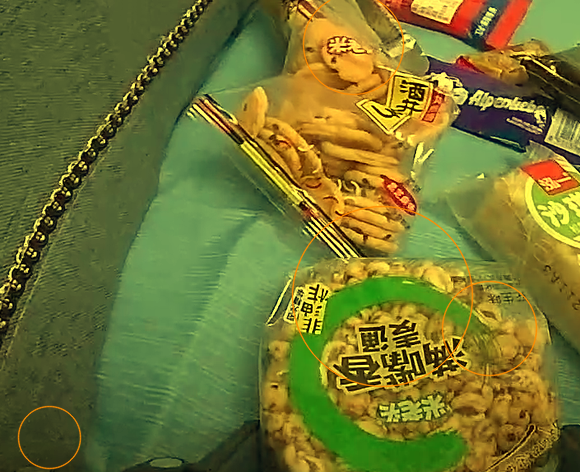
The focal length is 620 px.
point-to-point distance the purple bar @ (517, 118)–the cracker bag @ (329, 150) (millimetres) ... 94
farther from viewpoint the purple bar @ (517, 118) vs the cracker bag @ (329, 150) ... purple bar
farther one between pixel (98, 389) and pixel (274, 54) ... pixel (274, 54)
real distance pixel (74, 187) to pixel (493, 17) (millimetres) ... 232
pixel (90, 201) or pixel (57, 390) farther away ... pixel (90, 201)
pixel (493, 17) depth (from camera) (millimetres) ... 299
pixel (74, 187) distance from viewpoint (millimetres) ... 180
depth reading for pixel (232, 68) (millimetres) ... 285
